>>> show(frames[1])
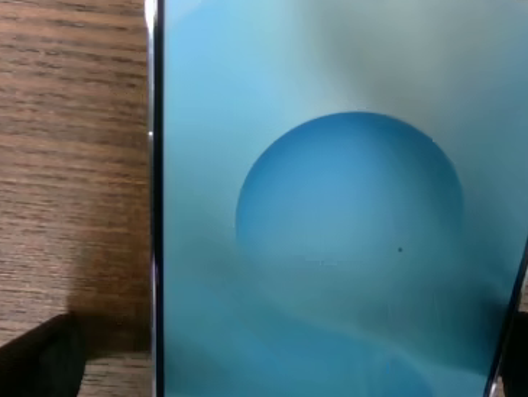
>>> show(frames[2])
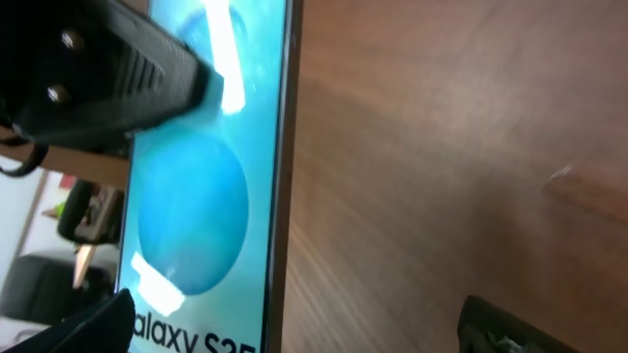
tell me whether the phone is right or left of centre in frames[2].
Left.
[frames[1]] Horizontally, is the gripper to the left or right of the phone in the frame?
Left.
